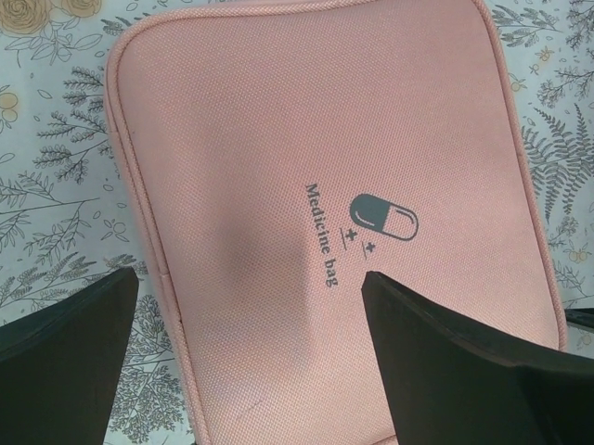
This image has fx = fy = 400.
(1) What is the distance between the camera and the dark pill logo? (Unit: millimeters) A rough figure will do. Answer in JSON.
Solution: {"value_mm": 202}
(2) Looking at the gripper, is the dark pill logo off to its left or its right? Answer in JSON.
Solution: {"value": "right"}
